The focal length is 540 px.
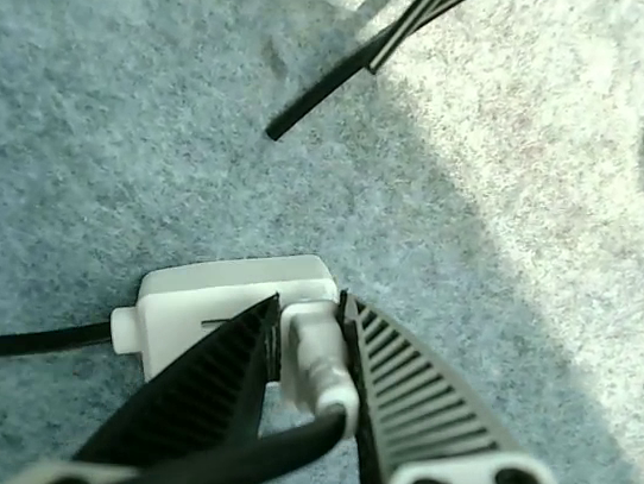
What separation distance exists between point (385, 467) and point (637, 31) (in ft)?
0.418

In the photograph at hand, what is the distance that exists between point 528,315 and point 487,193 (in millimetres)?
44

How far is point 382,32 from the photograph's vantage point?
0.127 meters

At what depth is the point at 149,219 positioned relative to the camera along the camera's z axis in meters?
0.135

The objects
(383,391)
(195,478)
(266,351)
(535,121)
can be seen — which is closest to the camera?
(195,478)

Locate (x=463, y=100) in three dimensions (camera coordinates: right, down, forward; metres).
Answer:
(0.036, -0.036, 0.137)

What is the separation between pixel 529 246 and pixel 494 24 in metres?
0.063

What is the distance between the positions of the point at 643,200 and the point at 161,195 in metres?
0.136

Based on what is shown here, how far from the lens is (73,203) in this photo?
13.0 centimetres

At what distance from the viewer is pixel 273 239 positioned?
5.59 inches

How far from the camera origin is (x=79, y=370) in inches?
5.76

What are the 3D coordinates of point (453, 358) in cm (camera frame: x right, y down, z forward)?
(4.1, 3.6, 16.7)

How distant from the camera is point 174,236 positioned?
0.450 ft

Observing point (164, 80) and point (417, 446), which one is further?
point (164, 80)

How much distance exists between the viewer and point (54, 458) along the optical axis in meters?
0.155

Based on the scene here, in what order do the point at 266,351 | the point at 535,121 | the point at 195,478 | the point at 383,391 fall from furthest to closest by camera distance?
1. the point at 535,121
2. the point at 266,351
3. the point at 383,391
4. the point at 195,478

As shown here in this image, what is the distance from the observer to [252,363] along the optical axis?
106mm

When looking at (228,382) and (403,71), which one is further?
(403,71)

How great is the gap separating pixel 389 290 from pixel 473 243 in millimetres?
27

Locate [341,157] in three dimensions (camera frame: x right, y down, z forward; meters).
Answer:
(0.005, -0.022, 0.137)

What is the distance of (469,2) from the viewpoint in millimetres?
128

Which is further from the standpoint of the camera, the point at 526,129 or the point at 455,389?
the point at 526,129

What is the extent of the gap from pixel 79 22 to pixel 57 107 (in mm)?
19
